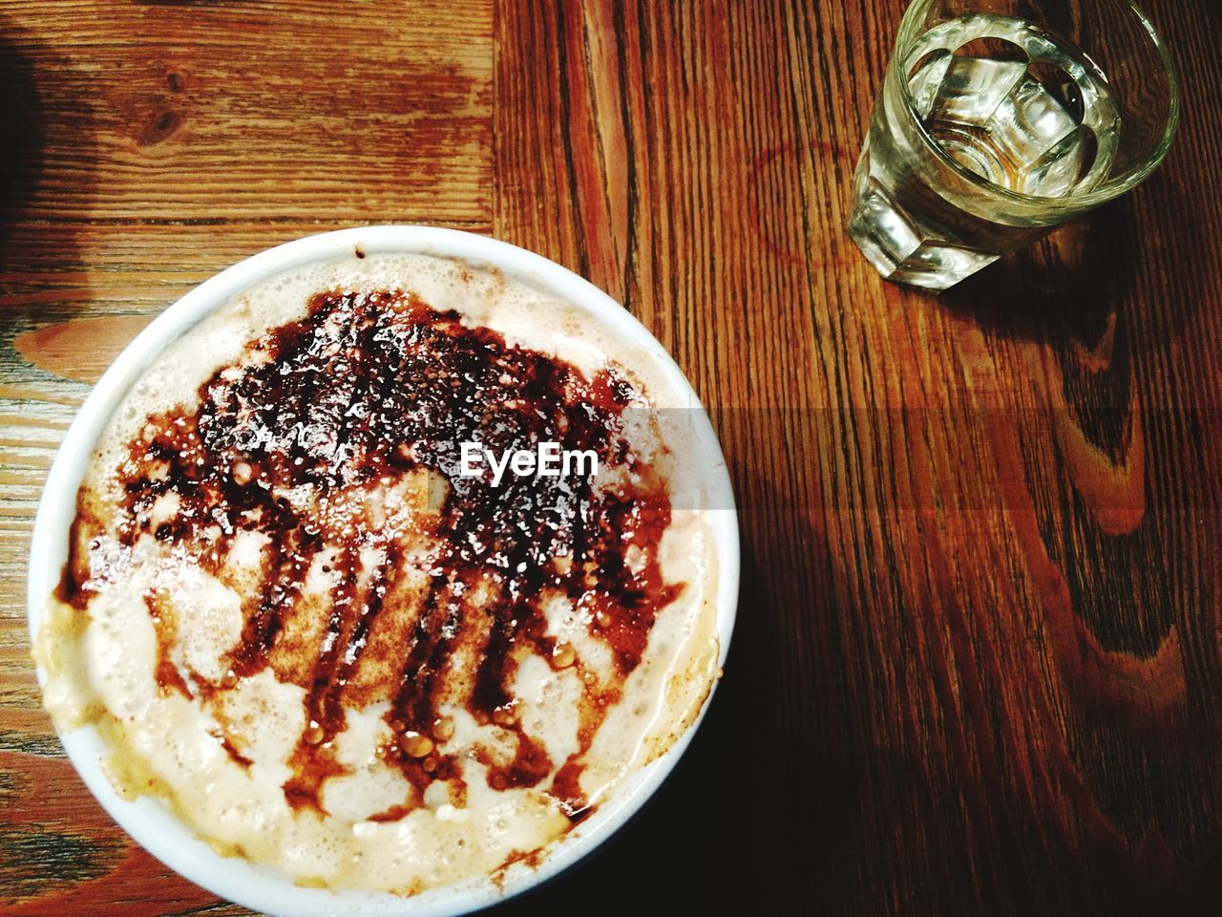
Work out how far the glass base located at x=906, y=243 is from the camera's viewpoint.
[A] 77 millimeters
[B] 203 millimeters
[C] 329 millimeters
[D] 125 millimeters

B

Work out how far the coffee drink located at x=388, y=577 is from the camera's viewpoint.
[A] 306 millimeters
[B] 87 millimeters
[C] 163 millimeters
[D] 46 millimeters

C

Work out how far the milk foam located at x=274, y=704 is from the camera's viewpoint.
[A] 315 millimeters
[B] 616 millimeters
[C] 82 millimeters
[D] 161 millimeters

D

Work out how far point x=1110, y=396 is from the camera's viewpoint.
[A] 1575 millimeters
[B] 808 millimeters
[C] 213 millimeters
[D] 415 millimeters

C

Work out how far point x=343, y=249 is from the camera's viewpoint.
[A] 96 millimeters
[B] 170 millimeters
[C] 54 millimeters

B

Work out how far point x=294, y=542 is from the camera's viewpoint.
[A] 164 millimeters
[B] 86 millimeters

A

